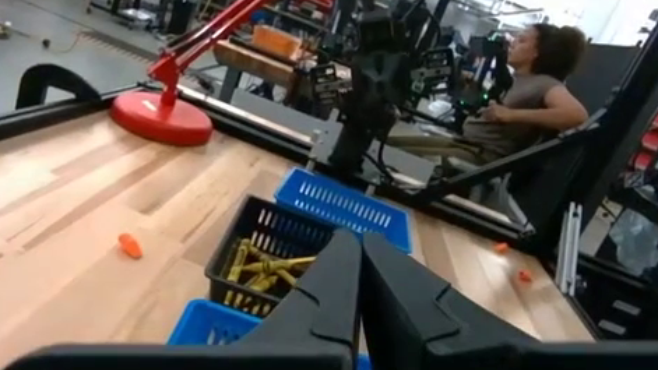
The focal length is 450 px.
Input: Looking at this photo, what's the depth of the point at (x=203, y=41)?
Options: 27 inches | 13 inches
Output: 27 inches
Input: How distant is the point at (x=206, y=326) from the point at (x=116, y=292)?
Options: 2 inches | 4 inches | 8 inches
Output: 4 inches
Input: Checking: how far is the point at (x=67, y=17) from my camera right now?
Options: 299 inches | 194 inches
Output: 194 inches
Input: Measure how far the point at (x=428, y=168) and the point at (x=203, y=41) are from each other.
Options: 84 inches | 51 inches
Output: 51 inches
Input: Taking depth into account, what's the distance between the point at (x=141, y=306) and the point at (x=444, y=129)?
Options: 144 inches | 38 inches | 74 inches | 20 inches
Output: 74 inches
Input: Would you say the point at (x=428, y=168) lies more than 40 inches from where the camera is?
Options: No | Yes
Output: Yes
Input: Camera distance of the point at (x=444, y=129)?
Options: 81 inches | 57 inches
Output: 81 inches
